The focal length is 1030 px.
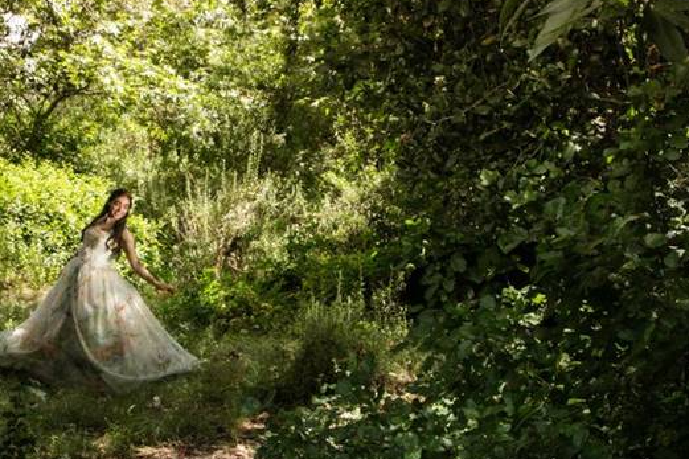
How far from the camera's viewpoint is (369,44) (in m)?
4.39

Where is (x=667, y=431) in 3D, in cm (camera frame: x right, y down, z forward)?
(84, 52, 279)

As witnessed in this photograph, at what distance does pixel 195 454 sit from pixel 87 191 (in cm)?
938

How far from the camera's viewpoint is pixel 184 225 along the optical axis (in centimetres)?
1349

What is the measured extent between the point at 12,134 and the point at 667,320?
17308mm

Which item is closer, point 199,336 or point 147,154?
point 199,336

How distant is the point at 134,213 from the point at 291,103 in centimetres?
279

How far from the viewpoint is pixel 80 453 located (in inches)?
248

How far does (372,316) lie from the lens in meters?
9.59

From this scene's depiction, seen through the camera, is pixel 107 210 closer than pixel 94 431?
No

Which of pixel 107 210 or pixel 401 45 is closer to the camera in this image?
pixel 401 45

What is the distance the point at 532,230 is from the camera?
2.82m

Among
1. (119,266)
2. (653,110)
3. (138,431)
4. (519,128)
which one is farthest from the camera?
(119,266)

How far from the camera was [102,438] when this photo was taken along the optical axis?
664 centimetres

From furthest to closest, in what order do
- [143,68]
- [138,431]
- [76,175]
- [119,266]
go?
[76,175] > [143,68] > [119,266] > [138,431]

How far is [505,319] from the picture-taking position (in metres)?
3.05

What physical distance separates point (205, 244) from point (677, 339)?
33.9ft

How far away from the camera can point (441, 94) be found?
154 inches

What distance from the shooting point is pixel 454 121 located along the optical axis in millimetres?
3836

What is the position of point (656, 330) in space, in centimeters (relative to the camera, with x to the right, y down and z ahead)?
(79, 25, 269)

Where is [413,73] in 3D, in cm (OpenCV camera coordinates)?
(28, -65, 427)

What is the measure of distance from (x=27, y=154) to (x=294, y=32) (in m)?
12.6

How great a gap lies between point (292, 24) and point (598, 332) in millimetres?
3531
